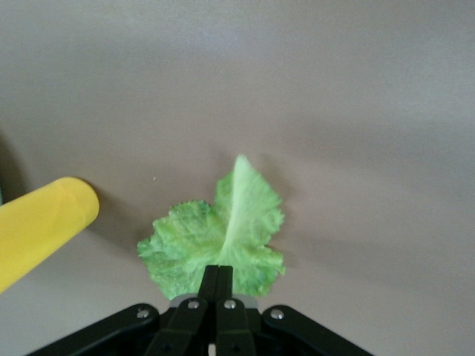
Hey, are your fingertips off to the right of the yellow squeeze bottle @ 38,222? yes
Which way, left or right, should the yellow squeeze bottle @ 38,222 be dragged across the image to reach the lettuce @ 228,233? right
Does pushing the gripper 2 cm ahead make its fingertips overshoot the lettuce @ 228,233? no
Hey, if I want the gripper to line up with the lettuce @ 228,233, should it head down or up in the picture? up
